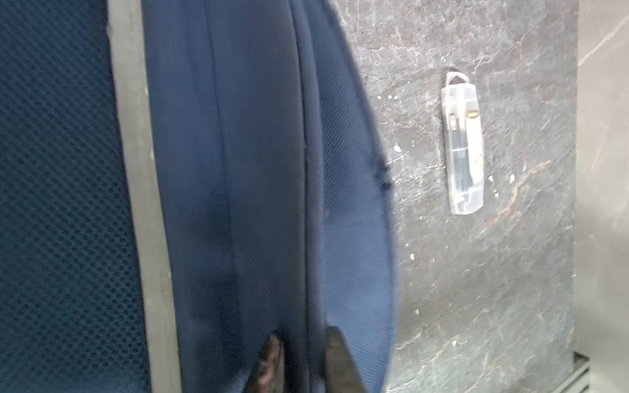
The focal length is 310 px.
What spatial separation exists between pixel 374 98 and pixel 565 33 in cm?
39.3

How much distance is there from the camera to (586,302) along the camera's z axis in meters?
0.555

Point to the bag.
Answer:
[244,106]

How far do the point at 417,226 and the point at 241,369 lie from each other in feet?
0.785

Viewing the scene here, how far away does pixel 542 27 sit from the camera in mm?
421

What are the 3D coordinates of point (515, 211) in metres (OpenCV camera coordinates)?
(0.268, 0.018, 0.420)

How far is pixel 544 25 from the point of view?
422mm

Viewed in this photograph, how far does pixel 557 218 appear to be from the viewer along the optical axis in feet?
1.588

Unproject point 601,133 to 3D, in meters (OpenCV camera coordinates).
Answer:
(0.461, -0.096, 0.503)

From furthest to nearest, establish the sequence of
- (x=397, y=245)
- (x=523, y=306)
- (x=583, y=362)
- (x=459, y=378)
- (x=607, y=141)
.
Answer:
(x=583, y=362)
(x=607, y=141)
(x=523, y=306)
(x=459, y=378)
(x=397, y=245)

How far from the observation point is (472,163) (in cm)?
33.8

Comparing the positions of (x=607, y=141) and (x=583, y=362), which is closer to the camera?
(x=607, y=141)

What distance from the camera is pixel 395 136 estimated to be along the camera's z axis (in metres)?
0.295

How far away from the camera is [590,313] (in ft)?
1.818

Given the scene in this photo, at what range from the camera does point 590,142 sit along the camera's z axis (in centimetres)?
51.3

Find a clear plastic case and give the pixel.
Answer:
(461,143)

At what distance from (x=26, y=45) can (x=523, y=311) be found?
56.1cm

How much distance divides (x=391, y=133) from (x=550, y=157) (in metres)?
0.320

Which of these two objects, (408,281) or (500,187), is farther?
(500,187)
